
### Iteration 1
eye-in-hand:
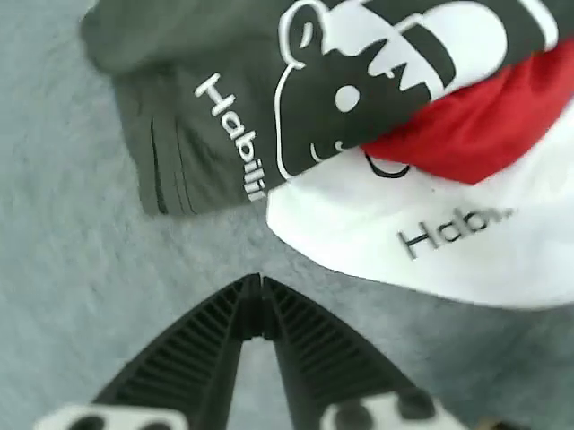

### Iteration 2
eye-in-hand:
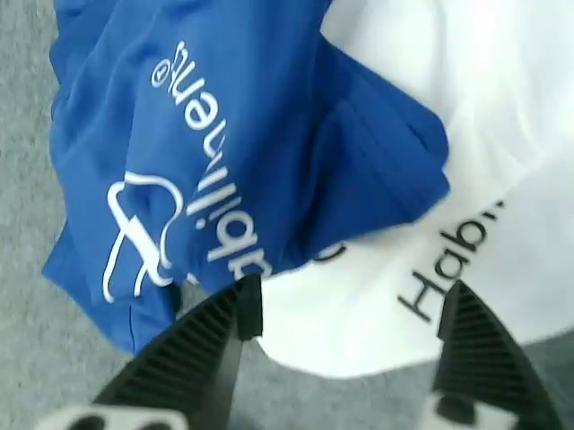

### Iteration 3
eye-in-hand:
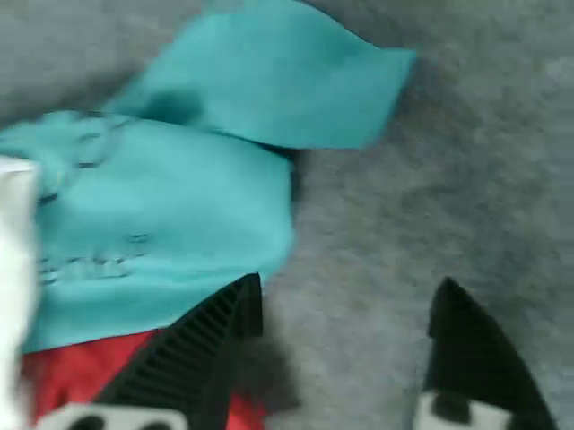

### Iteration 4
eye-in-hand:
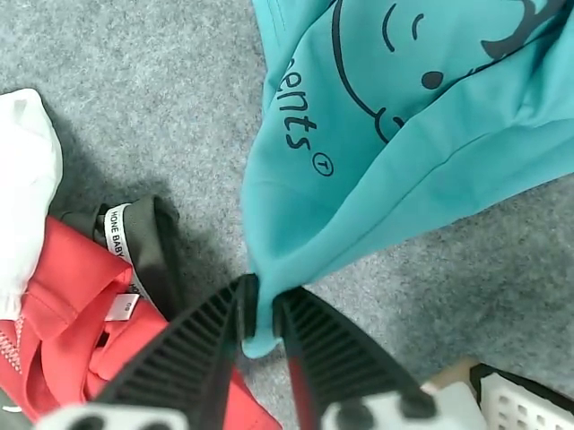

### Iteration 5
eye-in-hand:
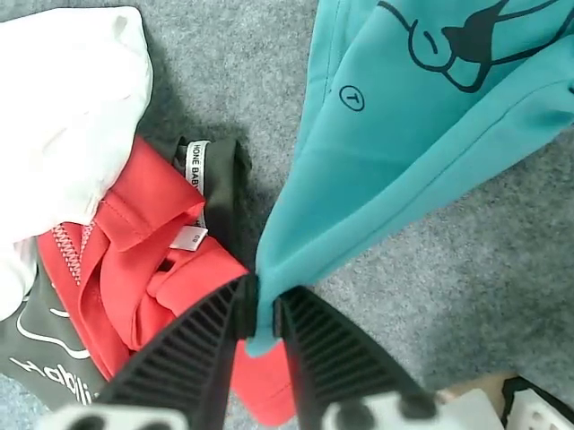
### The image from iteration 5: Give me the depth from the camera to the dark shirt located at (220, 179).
19.2 cm

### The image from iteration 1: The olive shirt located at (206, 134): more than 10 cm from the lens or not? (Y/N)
Y

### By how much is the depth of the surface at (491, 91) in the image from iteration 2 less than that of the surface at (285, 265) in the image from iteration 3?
7.4 cm

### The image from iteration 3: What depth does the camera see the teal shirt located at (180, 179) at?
19.7 cm

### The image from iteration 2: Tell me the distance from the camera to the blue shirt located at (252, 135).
15.5 cm

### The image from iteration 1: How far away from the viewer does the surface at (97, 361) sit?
28.6 cm

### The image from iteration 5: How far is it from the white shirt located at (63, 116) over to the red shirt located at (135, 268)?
8.0 cm

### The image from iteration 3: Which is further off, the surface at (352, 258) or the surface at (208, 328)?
the surface at (352, 258)

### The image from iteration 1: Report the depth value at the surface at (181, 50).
23.7 cm

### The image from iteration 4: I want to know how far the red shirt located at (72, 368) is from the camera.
17.4 cm

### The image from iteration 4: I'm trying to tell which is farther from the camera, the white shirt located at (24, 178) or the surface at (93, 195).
the surface at (93, 195)

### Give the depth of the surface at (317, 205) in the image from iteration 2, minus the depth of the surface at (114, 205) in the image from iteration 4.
-5.2 cm

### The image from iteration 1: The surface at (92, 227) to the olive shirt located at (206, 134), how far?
9.8 cm

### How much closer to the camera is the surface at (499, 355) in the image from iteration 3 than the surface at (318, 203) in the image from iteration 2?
9.0 cm

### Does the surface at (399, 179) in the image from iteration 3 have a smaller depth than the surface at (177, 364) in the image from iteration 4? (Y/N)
N

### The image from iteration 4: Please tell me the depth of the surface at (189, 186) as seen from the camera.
22.5 cm

